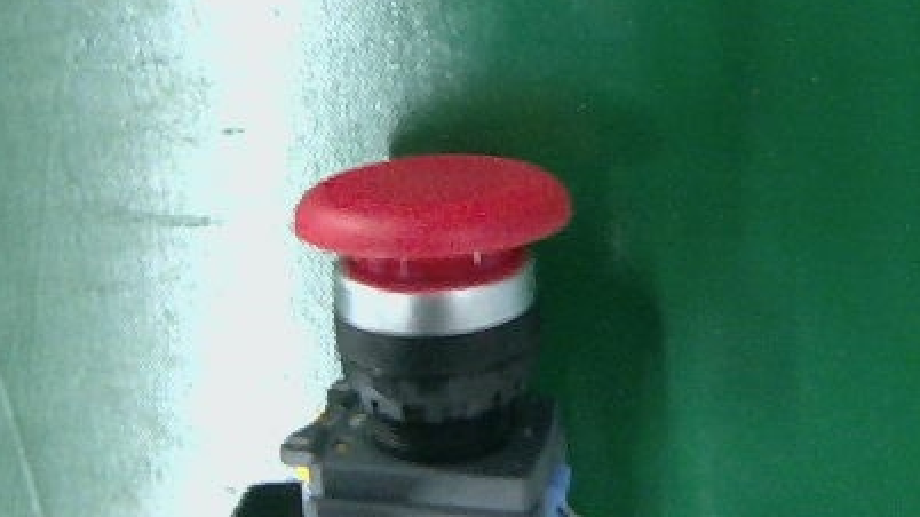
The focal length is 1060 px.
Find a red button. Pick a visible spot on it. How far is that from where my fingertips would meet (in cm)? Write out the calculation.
Where the fingertips would meet: at (623, 497), depth ≈ 16.0 cm
Red button: at (410, 207), depth ≈ 14.5 cm
Ahead = object depth − fingertip depth = 14.5 − 16.0 = -1.5 cm
Right of the fingertips ≈ -3.0 cm
Down from the fingertips ≈ -4.5 cm
Total distance = √(ahead² + right² + down²) = √((-1.5)² + (-3.0)² + (-4.5)²) = 5.6 cm
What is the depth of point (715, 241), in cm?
16.3
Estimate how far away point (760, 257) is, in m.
0.16
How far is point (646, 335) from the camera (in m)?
0.17
